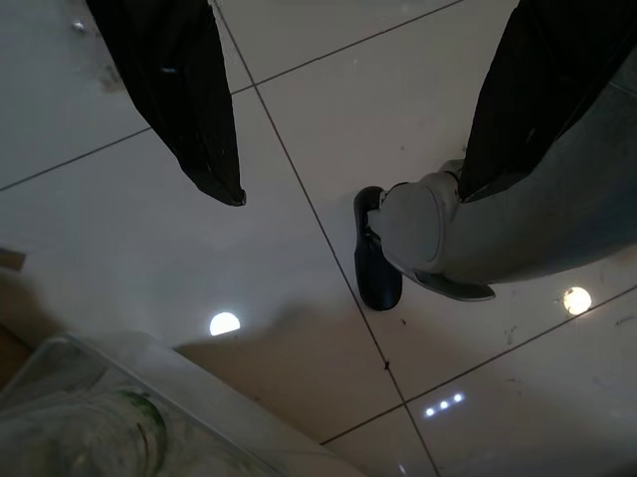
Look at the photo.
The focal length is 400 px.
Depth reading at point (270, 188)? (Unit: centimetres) Approx. 61.4 centimetres.
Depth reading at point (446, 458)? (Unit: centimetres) Approx. 58.9 centimetres.
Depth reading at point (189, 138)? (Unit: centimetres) Approx. 7.9 centimetres.
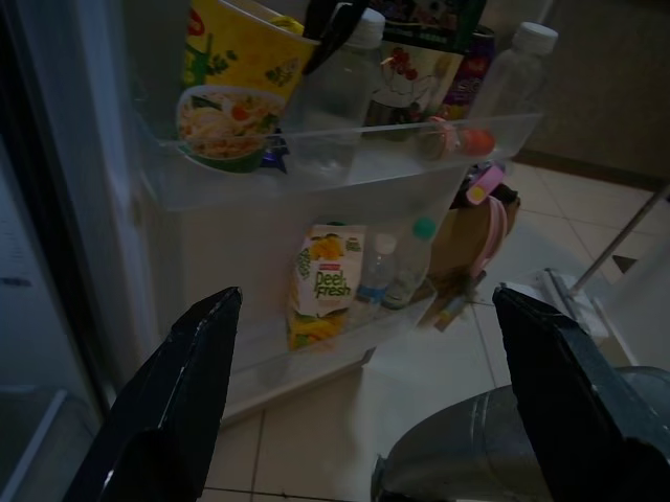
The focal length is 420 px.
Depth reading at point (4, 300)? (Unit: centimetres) Approx. 43.1 centimetres.
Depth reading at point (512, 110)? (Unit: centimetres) Approx. 44.7 centimetres.
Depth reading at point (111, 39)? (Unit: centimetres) Approx. 25.6 centimetres.
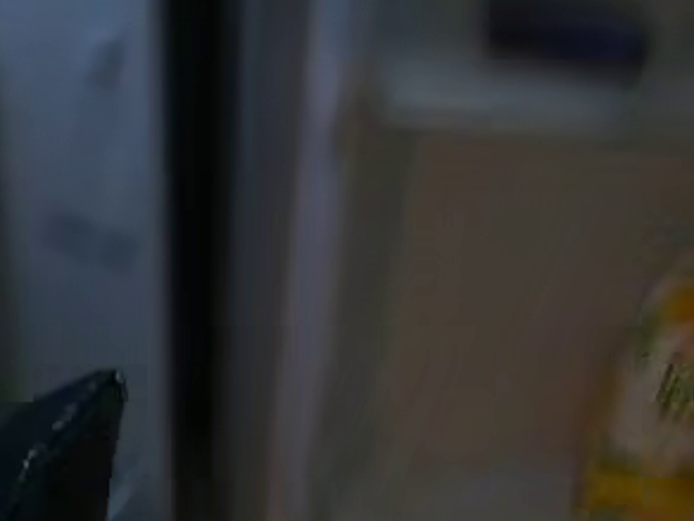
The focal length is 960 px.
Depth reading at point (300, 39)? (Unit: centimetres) Approx. 42.1 centimetres.
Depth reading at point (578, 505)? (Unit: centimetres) Approx. 60.3 centimetres.
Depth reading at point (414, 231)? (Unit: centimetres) Approx. 50.6 centimetres.
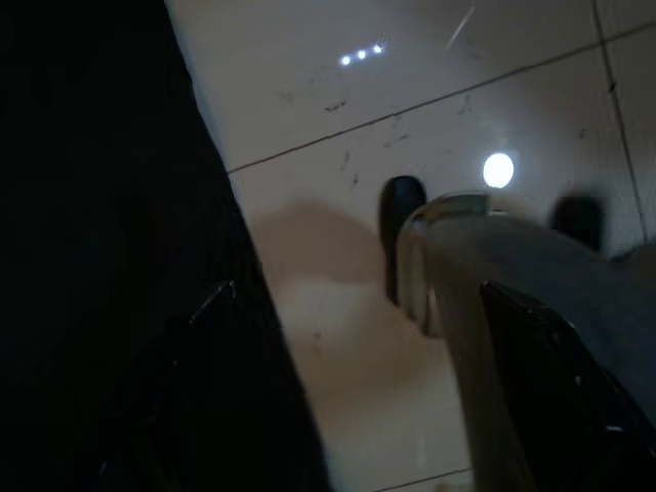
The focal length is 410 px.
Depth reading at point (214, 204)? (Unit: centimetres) Approx. 56.9 centimetres.
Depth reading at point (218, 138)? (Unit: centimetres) Approx. 56.3 centimetres.
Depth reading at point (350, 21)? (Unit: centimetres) Approx. 55.1 centimetres.
